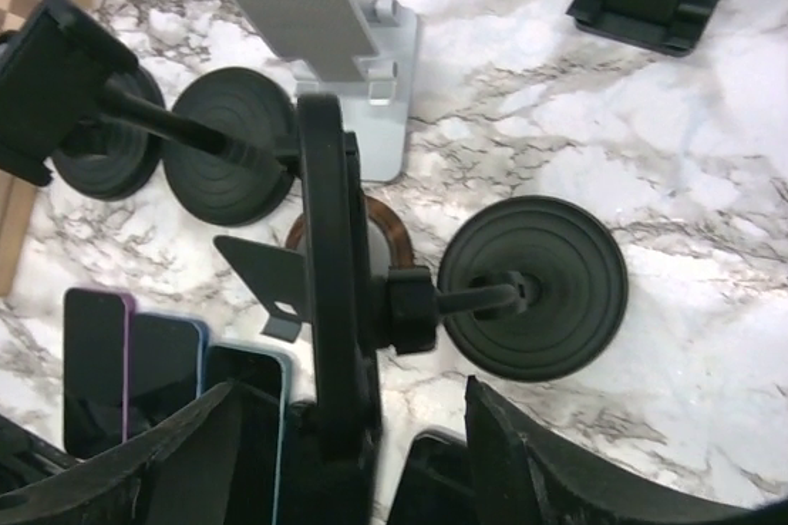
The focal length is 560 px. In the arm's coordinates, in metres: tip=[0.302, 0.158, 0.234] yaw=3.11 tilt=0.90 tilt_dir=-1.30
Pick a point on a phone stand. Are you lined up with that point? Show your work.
Phone stand: pixel (350, 46)
Spot straight below the gripper: (484, 341)
Offset right in the image ≈ -0.059 m
Offset up in the image ≈ 0.163 m
Image right, in the arm's axes = (cos(yaw), sin(yaw)) = (cos(3.11), sin(3.11)) = (-1.000, 0.032)
Image up, in the arm's axes = (-sin(yaw), cos(yaw)) = (-0.032, -1.000)
Move = offset right × image right + offset up × image up = -0.059 × (-1.000, 0.032) + 0.163 × (-0.032, -1.000) = (0.054, -0.165) m
Goal = tip + move = (0.302, 0.158) + (0.054, -0.165) = (0.356, -0.007) m
Distance to move = √(0.054² + (-0.165)²) = 0.174 m
Lined up (within 0.02 m)? 0.174 ≥ 0.02, so no
